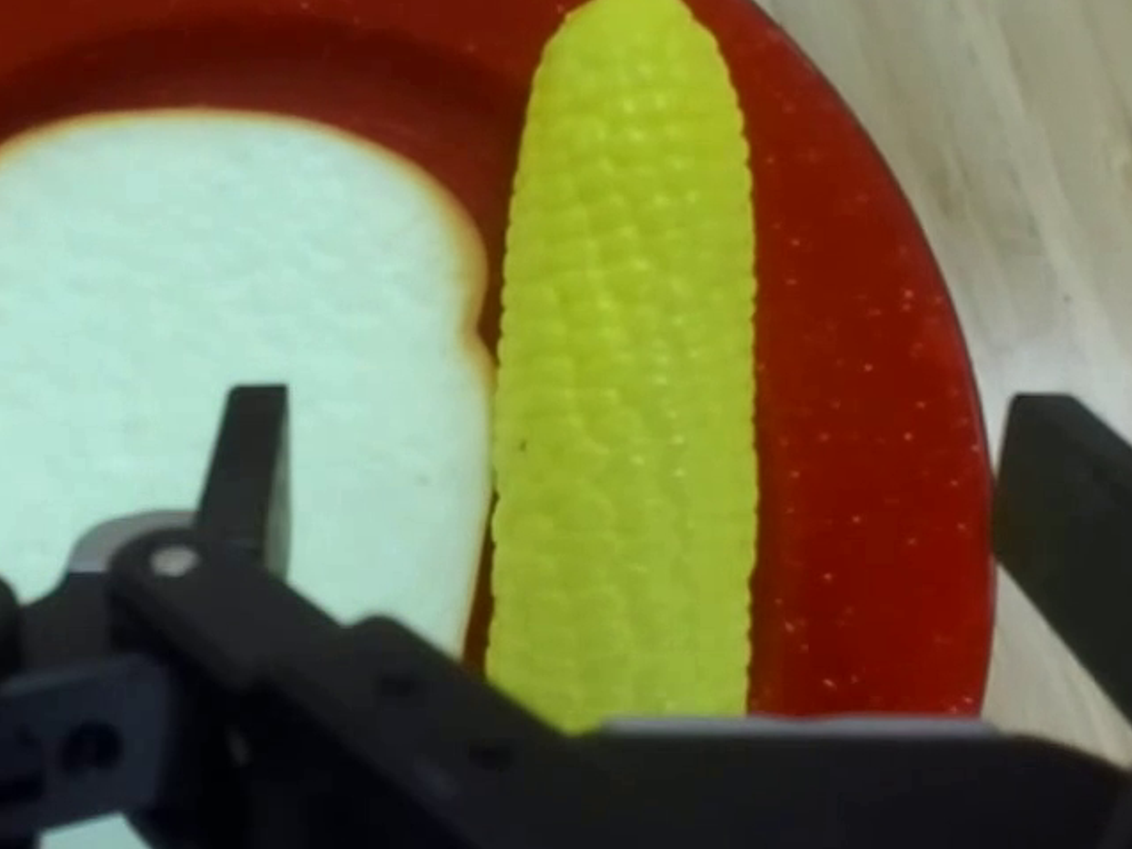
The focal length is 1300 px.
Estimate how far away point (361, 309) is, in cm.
20.8
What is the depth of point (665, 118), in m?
0.192
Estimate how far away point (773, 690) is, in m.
0.221
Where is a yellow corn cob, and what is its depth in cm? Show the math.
Pixel: (619, 441)
Endpoints: (500, 353), (752, 359)
Size in pixels = sqrt((752 - 500)**2 + (359 - 353)**2) = 252 px
Real size ~ 3.8 cm
Distance = focal length * real size / size in pixels = 1300 * 3.8 / 252 = 19.6 cm
